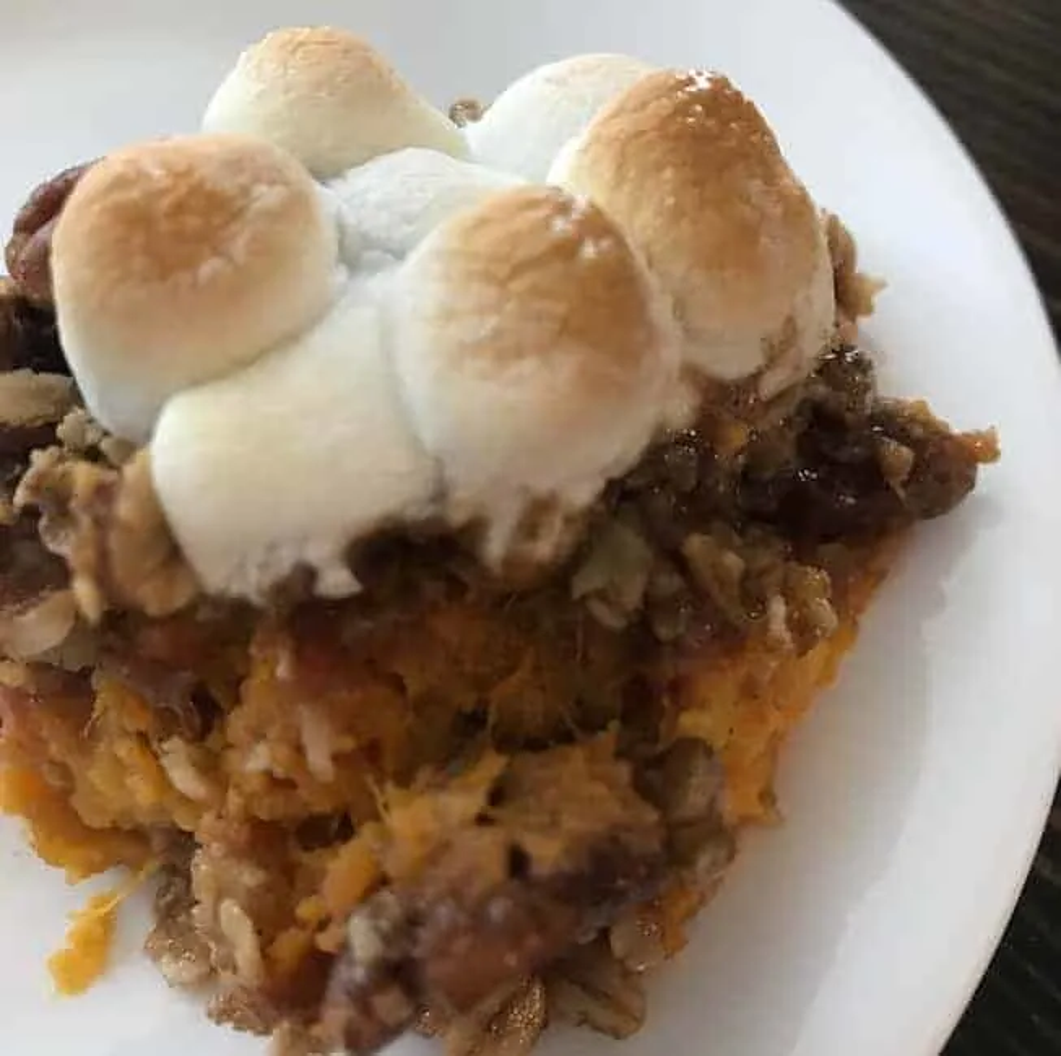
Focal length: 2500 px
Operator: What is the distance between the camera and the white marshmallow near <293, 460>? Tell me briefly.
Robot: Approximately 25.0 cm.
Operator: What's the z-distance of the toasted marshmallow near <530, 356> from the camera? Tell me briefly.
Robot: 25.2 cm or so.
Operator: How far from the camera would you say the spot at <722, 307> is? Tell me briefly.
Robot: Estimated at 26.7 cm.
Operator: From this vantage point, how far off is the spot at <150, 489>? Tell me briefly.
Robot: It's about 25.4 cm away.
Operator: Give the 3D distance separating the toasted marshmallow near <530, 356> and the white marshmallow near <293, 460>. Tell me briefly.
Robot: My estimate is 2.6 cm.
